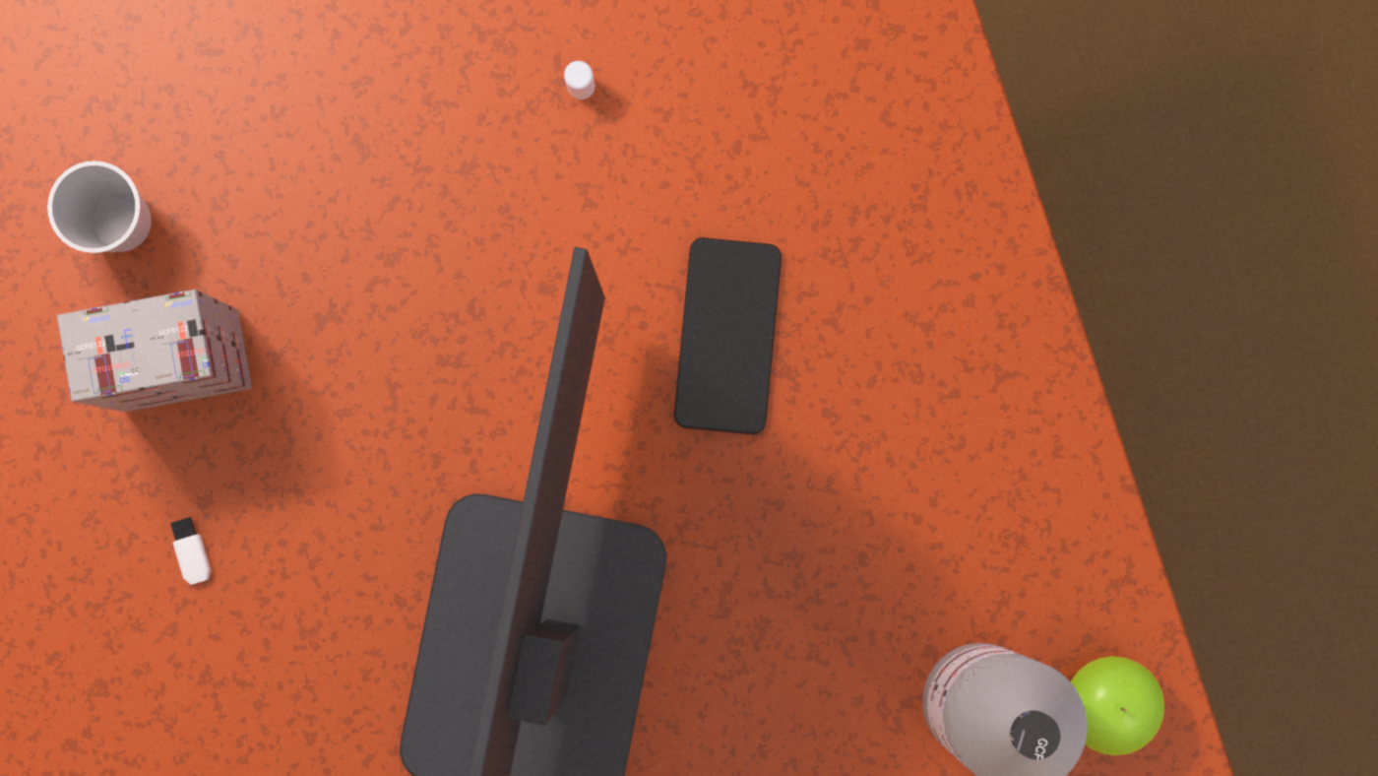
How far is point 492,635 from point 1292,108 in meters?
1.331

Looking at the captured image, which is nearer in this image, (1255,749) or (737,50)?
(737,50)

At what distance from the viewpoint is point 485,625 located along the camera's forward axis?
191.5 cm

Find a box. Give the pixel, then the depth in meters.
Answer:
[154, 352], 1.768 meters

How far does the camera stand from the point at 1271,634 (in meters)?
2.808

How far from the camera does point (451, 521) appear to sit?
1919mm

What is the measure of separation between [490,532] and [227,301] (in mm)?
266

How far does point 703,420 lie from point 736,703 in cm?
21.4

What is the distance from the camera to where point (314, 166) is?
1944 millimetres

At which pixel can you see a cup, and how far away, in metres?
[97, 209], 1.938 metres

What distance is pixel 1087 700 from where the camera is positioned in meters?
1.863

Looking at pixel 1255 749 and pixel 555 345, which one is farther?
pixel 1255 749

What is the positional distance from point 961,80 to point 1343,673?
114.0cm

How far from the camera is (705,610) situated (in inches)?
75.81

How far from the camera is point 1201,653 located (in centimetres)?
280.7

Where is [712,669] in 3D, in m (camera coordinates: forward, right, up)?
(1.923, 0.017, -0.212)

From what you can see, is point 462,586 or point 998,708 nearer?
point 998,708

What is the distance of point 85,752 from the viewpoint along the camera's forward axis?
1.920 m

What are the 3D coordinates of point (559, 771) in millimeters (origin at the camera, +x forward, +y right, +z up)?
(1909, -97, -287)
